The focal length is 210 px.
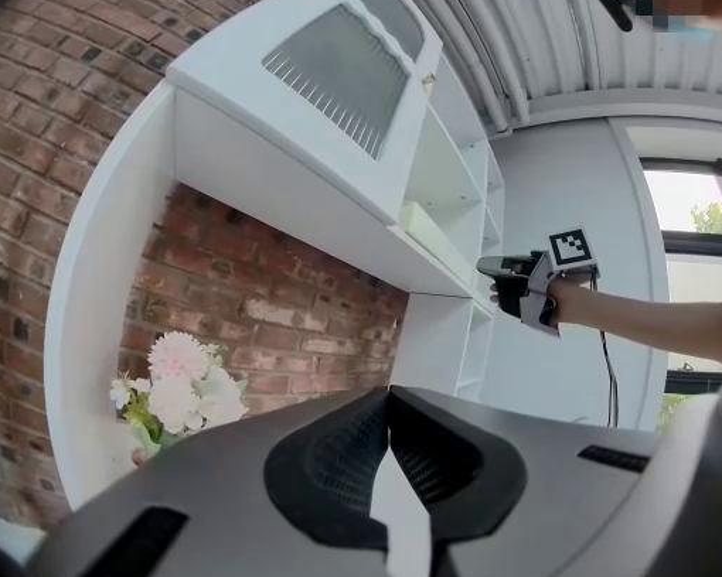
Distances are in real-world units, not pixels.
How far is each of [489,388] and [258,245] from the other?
113.2 centimetres

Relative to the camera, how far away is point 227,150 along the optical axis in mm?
196

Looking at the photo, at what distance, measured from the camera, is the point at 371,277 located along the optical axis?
713 mm

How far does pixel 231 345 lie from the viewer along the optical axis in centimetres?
43.6

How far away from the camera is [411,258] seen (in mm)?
388

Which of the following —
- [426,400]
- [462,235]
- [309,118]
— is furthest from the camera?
[462,235]

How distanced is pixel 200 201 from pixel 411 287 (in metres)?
0.586

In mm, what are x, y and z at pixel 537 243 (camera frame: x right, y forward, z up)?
(936, 905, 233)

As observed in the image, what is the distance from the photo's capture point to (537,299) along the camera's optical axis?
24.7cm

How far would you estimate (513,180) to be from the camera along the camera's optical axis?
1069 millimetres

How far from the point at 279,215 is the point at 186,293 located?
24.6cm

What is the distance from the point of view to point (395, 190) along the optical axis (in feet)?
0.891

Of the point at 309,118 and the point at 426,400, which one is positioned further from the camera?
the point at 309,118

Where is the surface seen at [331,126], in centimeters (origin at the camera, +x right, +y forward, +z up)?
(-3.5, 19.6, 17.4)

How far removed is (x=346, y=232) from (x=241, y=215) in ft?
0.837

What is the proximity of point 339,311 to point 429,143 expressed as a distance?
520mm

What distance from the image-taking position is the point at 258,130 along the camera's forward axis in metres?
0.160

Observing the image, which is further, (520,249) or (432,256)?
(520,249)

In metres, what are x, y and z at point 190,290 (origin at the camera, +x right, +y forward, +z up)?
(-0.340, 0.374, -0.007)

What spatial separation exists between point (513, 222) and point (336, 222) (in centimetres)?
118.3

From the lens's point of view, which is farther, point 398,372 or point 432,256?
point 398,372

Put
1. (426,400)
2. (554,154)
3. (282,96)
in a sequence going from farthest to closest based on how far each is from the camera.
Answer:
(554,154)
(282,96)
(426,400)

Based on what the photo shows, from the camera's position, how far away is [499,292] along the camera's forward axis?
33.4 centimetres
